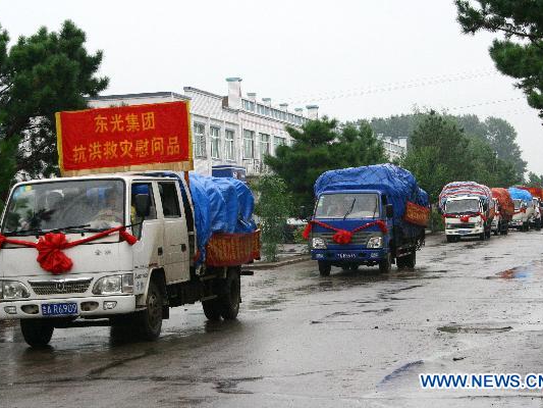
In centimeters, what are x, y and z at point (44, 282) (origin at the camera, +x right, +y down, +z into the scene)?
(-285, 98, 1243)

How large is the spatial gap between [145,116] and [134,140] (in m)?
0.39

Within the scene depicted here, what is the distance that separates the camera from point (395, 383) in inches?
364

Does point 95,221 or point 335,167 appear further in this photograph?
point 335,167

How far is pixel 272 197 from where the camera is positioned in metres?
35.7

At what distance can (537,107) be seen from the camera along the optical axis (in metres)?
27.6

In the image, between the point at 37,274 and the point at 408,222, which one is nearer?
the point at 37,274

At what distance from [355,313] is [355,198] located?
1133cm

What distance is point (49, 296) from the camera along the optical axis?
40.8 feet

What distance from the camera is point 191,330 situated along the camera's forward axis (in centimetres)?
1460

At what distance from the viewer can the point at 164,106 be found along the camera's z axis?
15.3 m

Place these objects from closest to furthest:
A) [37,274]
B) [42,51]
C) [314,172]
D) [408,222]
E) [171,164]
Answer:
1. [37,274]
2. [171,164]
3. [42,51]
4. [408,222]
5. [314,172]

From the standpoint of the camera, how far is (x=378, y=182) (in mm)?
28461

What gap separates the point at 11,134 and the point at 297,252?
19959mm

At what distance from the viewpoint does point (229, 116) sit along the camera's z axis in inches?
2567

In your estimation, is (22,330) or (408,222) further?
(408,222)

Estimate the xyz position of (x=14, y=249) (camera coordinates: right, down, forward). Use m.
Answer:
(-3.26, 0.58, 12.57)

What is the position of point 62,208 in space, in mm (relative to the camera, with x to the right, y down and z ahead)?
(-2702, 59, 12812)

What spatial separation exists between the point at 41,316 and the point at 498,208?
164 ft

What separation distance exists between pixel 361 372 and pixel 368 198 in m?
17.4

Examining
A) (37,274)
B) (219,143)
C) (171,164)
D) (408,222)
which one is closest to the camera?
(37,274)

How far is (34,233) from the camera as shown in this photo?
1262 centimetres

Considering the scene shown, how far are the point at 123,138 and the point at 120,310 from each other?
12.4 ft
